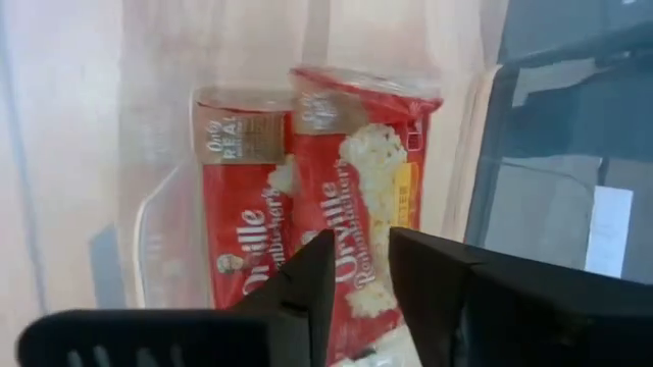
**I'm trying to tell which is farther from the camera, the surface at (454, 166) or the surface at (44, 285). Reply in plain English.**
The surface at (454, 166) is the farther one.

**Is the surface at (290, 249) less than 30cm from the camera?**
yes

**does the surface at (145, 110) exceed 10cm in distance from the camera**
yes

